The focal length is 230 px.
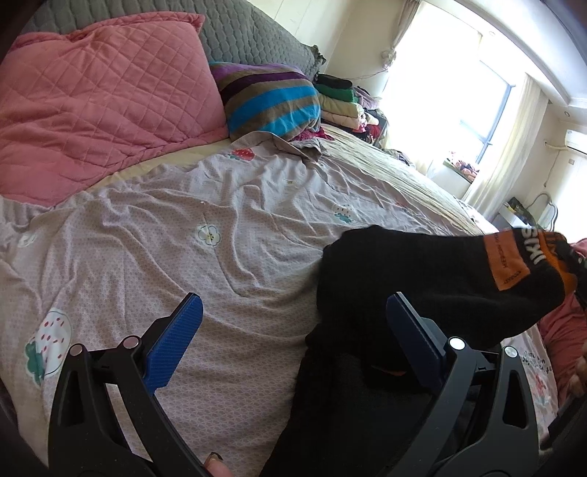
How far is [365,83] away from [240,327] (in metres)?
2.850

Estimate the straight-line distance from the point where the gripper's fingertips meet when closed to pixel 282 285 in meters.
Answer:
0.114

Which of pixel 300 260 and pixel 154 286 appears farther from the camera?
pixel 300 260

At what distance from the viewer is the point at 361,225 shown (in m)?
0.427

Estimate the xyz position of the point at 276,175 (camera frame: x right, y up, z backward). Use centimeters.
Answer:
(-3.3, 12.1, -45.4)

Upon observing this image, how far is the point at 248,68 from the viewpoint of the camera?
0.602 meters

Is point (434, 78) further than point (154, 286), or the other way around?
point (434, 78)

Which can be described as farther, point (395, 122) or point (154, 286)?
point (395, 122)

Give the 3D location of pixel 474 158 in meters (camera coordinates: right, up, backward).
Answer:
(2.482, 1.038, -2.216)

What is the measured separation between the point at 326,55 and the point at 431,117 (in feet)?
4.731

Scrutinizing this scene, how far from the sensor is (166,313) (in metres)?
0.162

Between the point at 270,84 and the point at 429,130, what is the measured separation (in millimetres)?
2477

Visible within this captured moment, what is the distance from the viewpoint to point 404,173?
1.164m

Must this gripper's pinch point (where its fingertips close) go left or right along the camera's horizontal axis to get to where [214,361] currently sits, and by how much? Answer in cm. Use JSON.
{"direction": "left", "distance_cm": 6.0}

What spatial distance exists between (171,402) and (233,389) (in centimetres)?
4.7

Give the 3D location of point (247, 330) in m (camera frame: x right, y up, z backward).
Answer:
(-0.038, -0.082, -0.177)

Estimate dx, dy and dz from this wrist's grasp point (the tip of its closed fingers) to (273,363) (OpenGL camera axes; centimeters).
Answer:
(-1.6, -7.1, -3.3)

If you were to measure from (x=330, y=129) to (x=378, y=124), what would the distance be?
1132 mm

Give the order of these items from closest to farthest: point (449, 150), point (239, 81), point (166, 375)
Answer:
point (166, 375), point (239, 81), point (449, 150)

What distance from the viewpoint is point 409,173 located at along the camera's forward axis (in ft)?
4.151

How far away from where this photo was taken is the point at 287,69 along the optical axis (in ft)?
2.421

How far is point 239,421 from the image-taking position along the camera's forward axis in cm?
11.1

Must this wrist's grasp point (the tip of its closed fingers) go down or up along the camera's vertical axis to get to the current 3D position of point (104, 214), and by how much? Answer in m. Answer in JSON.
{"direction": "up", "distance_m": 0.058}

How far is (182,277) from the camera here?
0.662ft

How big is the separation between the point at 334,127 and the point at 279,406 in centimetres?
174.3

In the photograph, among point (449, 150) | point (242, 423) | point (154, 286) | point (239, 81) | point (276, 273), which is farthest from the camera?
point (449, 150)

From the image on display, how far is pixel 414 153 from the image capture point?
236.6 centimetres
